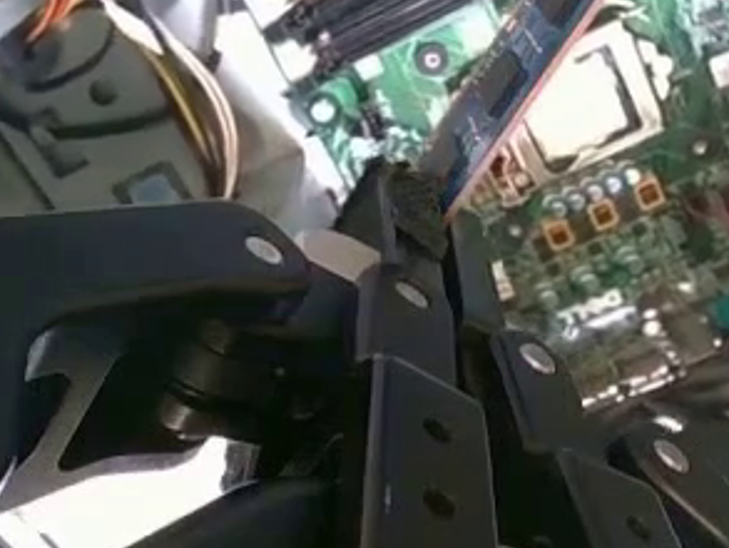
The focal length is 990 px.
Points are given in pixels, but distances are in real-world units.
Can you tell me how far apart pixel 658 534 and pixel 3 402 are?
59 mm

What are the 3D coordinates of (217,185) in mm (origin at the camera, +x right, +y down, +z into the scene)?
(-53, -32, 360)

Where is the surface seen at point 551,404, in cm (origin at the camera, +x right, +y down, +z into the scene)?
(2.2, 1.5, 11.5)

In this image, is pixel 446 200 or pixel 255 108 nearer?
pixel 446 200

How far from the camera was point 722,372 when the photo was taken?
34.9 cm

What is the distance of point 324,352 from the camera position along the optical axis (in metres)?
0.11

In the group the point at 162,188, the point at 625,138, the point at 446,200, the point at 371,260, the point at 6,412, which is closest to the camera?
the point at 6,412

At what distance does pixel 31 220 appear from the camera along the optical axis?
93mm

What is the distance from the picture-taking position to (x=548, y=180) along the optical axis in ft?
1.21

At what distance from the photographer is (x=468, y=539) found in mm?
79

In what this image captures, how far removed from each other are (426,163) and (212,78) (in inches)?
7.98

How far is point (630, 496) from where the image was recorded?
95 mm

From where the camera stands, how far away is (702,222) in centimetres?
38.1

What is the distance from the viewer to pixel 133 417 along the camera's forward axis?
0.10 metres

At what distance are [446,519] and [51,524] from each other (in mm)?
208

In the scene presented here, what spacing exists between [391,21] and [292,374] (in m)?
0.25

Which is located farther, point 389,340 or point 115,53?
point 115,53

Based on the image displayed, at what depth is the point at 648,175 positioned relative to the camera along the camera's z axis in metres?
0.37

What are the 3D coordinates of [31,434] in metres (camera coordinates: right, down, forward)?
(-0.031, 0.015, 0.092)

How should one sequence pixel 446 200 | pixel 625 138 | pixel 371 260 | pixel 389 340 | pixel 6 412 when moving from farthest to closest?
pixel 625 138
pixel 446 200
pixel 371 260
pixel 389 340
pixel 6 412

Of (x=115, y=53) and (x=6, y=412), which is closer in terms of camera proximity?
(x=6, y=412)

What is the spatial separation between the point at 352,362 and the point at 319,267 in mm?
23
